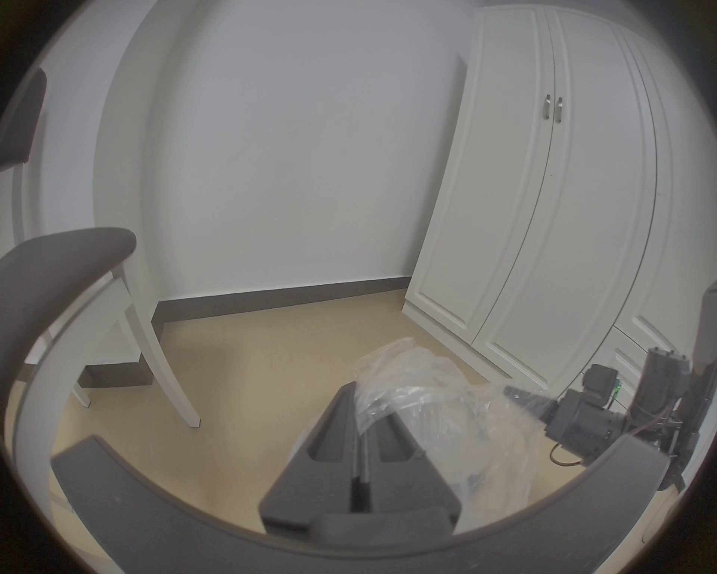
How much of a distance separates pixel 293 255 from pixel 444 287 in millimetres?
646

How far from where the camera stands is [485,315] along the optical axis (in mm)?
659

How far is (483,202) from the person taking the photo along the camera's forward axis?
2.014 ft

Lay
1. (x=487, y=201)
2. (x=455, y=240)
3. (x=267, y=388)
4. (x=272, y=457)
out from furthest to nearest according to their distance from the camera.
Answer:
1. (x=455, y=240)
2. (x=487, y=201)
3. (x=267, y=388)
4. (x=272, y=457)

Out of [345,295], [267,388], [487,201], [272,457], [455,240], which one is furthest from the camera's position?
[345,295]

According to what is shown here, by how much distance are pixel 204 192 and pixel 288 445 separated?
72.8 centimetres

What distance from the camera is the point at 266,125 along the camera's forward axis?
17.93 inches

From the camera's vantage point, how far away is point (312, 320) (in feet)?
2.609

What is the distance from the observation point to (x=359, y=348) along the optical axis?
27.97 inches

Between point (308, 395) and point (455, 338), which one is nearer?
point (308, 395)

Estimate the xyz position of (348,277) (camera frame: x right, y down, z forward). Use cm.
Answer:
(-4.9, -5.4, 97.1)

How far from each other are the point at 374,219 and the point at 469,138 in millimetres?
553

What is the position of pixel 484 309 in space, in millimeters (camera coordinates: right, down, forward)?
(487, 83, 659)

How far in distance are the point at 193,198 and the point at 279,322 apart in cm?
53.6

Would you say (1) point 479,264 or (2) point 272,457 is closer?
(2) point 272,457

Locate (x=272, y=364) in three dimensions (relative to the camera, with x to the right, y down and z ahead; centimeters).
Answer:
(-26.7, 23.8, 55.1)

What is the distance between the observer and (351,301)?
101.0cm

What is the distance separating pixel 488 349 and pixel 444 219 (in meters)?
0.562

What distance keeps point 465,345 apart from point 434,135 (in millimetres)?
1037

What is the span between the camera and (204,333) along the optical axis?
56.5 cm

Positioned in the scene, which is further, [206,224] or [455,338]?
[455,338]

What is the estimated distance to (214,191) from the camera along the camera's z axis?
47.1cm

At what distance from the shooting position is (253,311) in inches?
29.29
